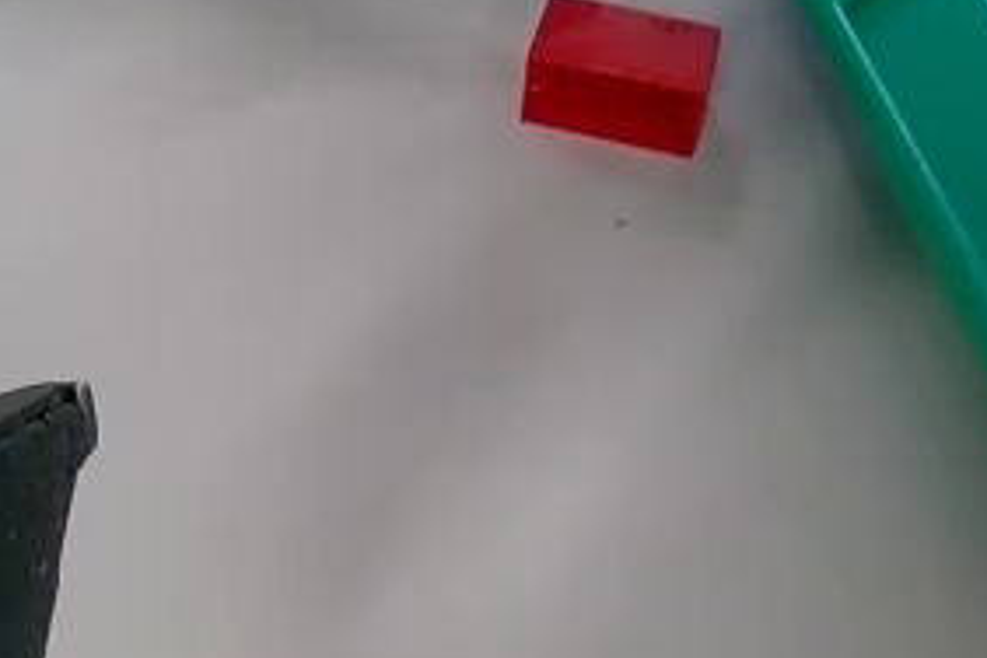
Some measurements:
> What's the grasp width for the red block at [614, 71]?
Options: 3.2 cm | 1.7 cm
3.2 cm
